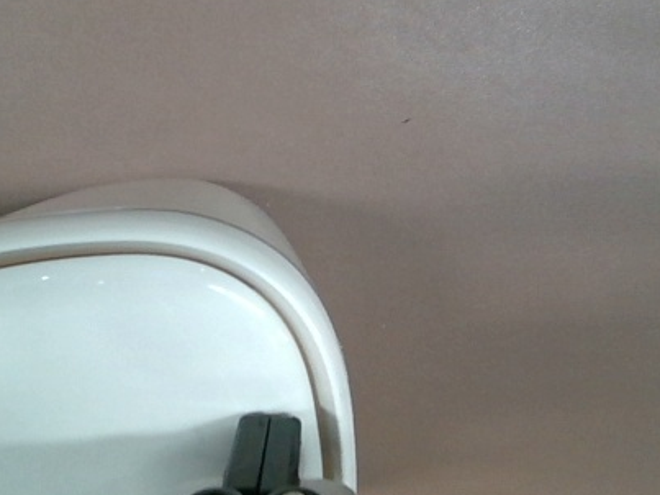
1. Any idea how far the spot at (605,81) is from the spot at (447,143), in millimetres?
78 mm
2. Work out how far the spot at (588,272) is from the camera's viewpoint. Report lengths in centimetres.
30.4 cm
